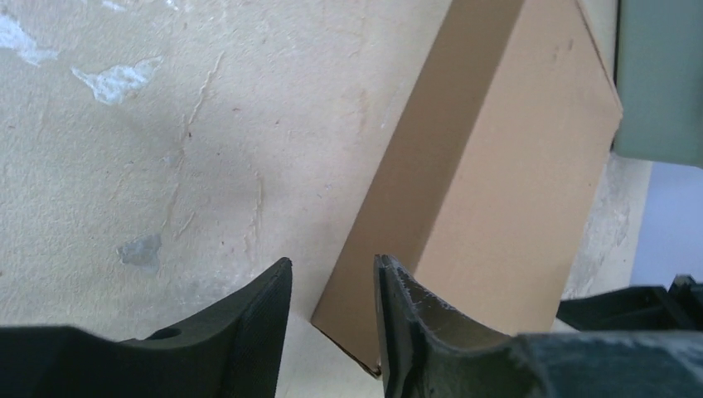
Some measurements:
**Question:** Is it a move to the right to line the TCP up with the brown cardboard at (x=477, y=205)?
**Answer:** Yes

**Question:** How far in front of the tool tip does the brown cardboard sit along the approach axis, ignoring sideways offset? [inches] Number only.
**Answer:** 1.8

